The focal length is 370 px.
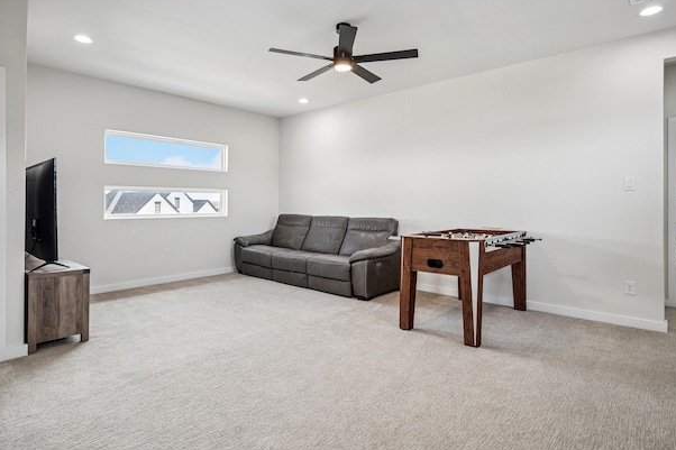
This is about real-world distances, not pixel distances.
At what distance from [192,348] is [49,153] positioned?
311cm

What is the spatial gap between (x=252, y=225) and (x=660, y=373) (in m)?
5.36

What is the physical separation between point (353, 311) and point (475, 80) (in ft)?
9.91

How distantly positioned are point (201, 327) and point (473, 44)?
11.9 ft

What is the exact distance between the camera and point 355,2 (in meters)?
2.82

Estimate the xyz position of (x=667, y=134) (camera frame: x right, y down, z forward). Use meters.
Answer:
(3.42, -0.94, 3.93)

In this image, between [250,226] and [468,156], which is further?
[250,226]

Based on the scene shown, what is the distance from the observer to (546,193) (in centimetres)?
393

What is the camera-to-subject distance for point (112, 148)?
4.73 m

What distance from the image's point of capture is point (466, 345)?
292 cm

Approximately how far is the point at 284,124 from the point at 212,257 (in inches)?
105

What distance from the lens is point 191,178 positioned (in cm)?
548

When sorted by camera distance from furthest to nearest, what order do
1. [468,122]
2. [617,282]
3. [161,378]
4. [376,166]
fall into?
[376,166] → [468,122] → [617,282] → [161,378]

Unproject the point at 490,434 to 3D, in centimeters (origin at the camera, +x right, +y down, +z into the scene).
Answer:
(71, 99, 175)

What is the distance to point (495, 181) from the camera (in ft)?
14.0

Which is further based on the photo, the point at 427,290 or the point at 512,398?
the point at 427,290

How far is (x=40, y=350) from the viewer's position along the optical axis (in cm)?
271

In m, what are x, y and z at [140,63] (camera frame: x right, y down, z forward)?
(-2.15, -1.76, 4.03)

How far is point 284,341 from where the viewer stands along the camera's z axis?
9.65 ft

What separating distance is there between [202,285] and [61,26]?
3156 millimetres

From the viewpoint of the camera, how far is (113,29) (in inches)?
128

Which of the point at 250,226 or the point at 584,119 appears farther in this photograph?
the point at 250,226

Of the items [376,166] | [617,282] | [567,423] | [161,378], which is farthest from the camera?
[376,166]
